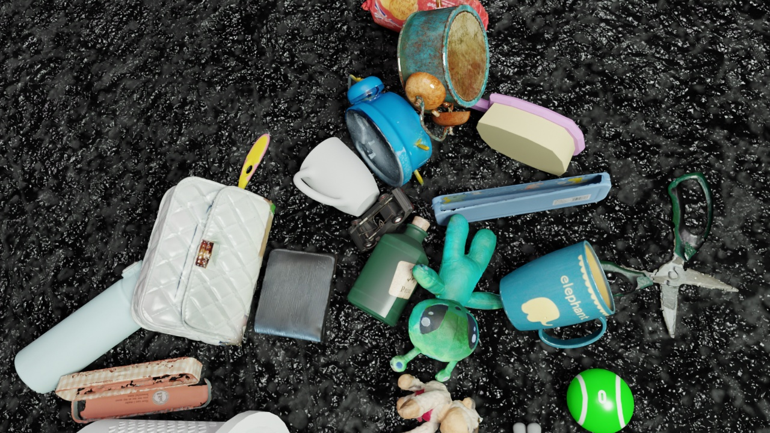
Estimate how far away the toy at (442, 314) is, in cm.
63.9
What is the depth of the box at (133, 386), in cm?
68.2
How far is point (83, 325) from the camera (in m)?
0.673
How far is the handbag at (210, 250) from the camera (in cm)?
68.2
